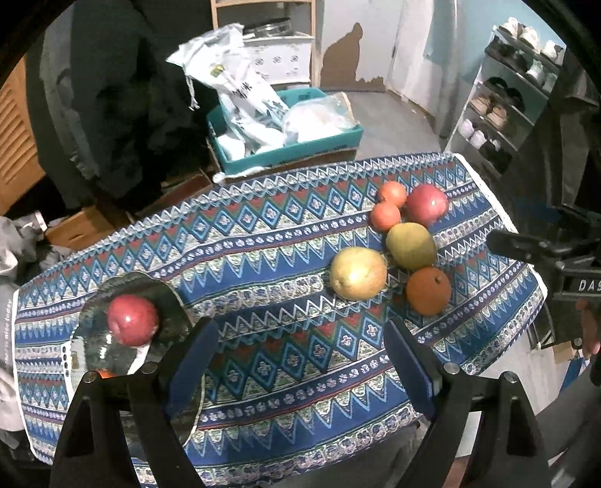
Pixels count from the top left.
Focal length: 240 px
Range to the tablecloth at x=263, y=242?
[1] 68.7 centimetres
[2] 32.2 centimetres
[2]
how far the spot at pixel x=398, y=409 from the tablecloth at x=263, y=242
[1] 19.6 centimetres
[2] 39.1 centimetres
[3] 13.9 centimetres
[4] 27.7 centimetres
[4]
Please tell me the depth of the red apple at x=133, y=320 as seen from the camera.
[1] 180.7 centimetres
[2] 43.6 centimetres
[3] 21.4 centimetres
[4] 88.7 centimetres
[3]
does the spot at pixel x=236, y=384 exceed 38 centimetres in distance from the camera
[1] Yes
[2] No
[2]
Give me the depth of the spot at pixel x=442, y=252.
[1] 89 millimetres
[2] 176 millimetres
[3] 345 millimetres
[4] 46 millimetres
[3]
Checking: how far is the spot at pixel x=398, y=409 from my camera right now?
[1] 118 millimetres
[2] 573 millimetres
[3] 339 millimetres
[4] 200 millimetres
[4]
